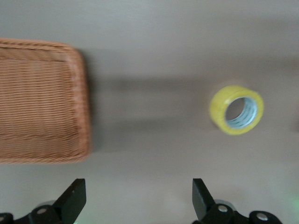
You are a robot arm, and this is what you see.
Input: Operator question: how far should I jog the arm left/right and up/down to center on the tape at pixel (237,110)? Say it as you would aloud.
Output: right: nine inches and up: two inches
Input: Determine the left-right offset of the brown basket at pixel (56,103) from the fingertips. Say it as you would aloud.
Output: left: eight inches
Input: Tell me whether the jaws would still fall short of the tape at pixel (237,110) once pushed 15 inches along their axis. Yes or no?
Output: no
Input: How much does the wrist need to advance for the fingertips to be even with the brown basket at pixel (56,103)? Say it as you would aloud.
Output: nine inches
